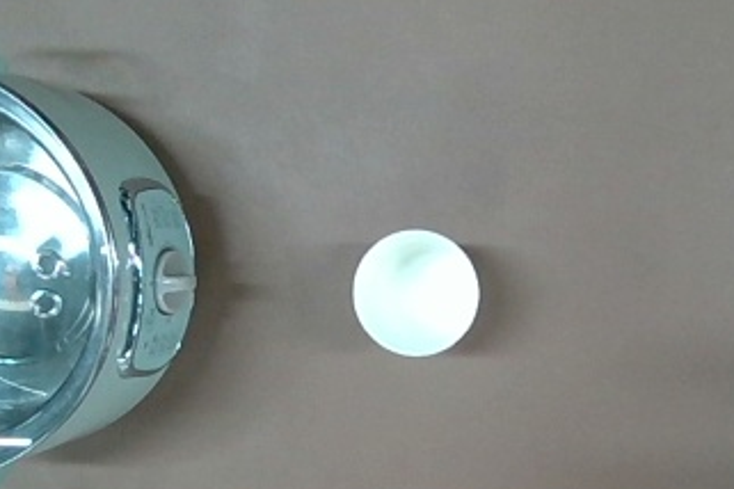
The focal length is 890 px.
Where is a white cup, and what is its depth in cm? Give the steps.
Pixel: (415, 289)
Edge pixels: (353, 292), (479, 292)
Apparent size = 479 - 353 = 126 px
Real size ≈ 7.7 cm
Distance from the camera = focal length * real size / apparent size = 890 * 7.7 / 126 = 54.4 cm
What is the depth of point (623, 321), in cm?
62.3
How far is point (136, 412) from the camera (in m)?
0.647
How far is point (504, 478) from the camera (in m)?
0.641
